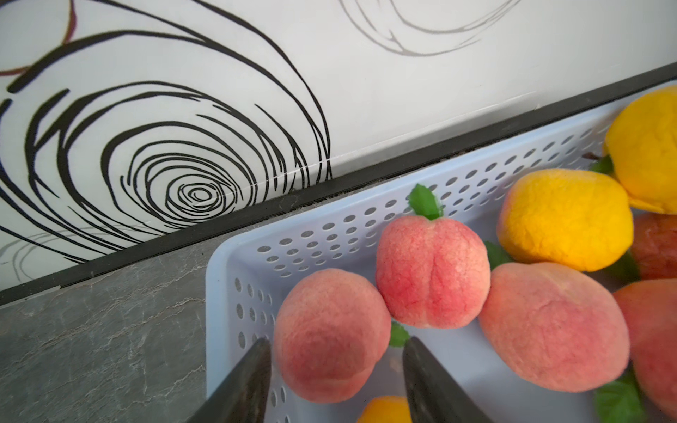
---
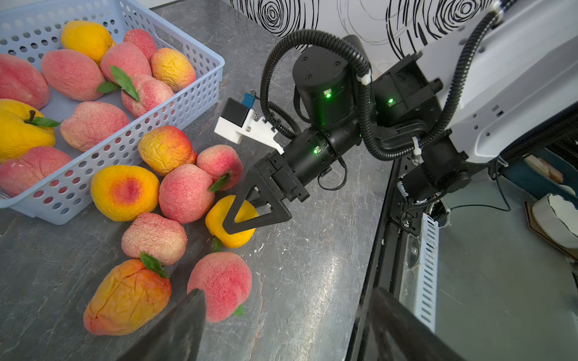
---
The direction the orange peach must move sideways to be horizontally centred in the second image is right.
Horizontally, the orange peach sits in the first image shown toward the right.
